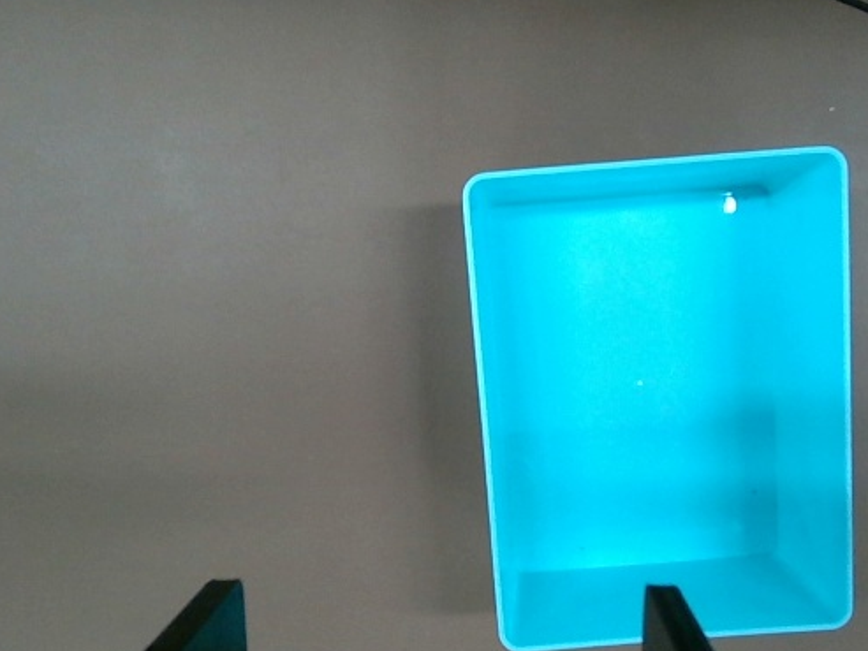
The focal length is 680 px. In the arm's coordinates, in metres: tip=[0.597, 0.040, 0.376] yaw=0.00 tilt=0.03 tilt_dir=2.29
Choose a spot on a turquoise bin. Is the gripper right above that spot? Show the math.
Turquoise bin: pixel (661, 301)
Spot straight below the gripper: (482, 408)
Error right in the image ≈ 0.136 m
Error up in the image ≈ 0.064 m
Image right, in the arm's axes = (cos(yaw), sin(yaw)) = (cos(0.00), sin(0.00)) = (1.000, 0.000)
Image up, in the arm's axes = (-sin(yaw), cos(yaw)) = (0.000, 1.000)
Move = error right × image right + error up × image up = 0.136 × (1.000, 0.000) + 0.064 × (0.000, 1.000) = (0.136, 0.064) m
New position = tip + move = (0.597, 0.040) + (0.136, 0.064) = (0.733, 0.104) m
Distance to move = √(0.136² + 0.064²) = 0.150 m
Lined up (within 0.02 m)? 0.150 ≥ 0.02, so no
